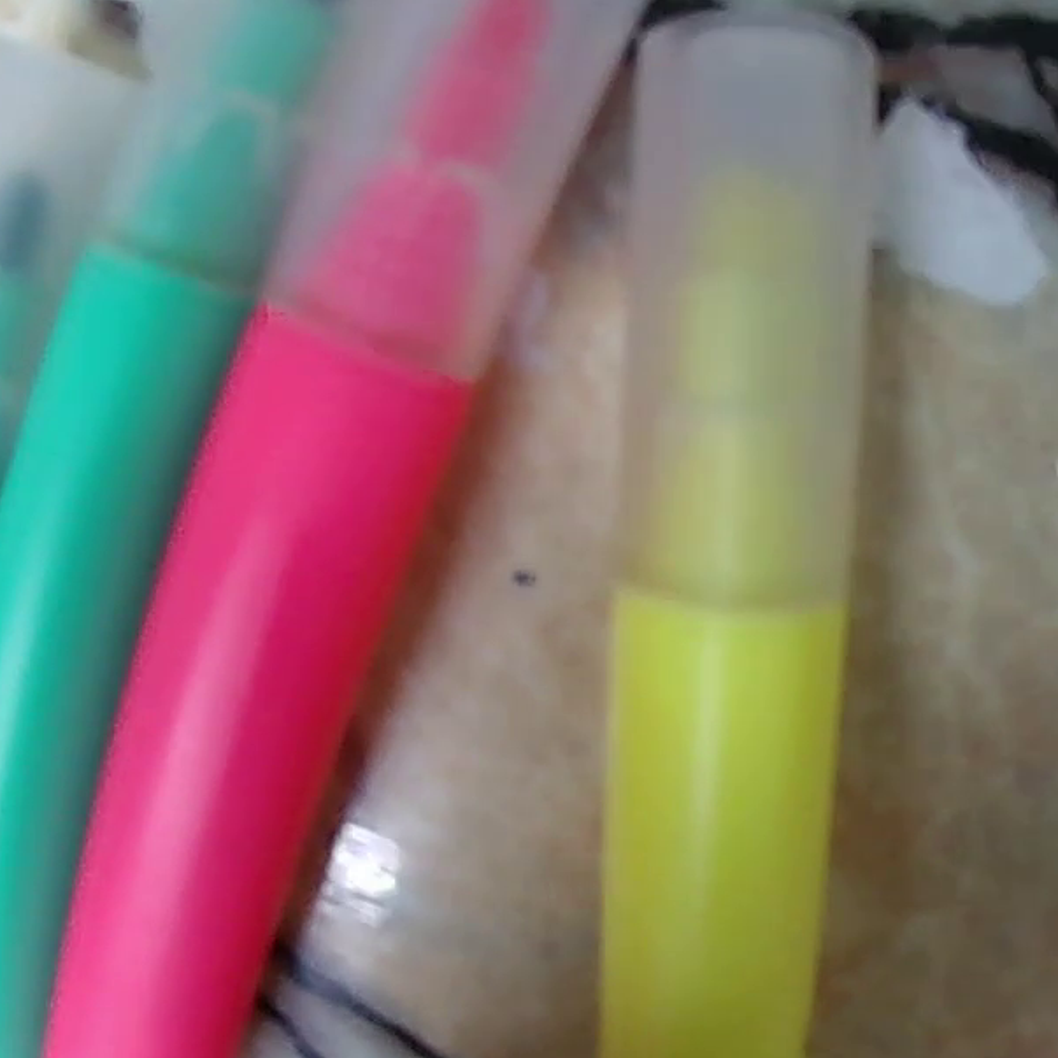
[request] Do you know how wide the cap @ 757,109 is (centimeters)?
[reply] I'd put it at 1.4 centimeters.
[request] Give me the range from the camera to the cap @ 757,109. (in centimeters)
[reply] Depth: 6.6 centimeters.
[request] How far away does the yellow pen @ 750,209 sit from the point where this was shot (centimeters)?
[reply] That's 6.7 centimeters.
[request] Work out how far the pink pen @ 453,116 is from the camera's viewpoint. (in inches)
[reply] Roughly 2.7 inches from the viewpoint.
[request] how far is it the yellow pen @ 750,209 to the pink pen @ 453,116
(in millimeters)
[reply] It comes to 20 millimeters.
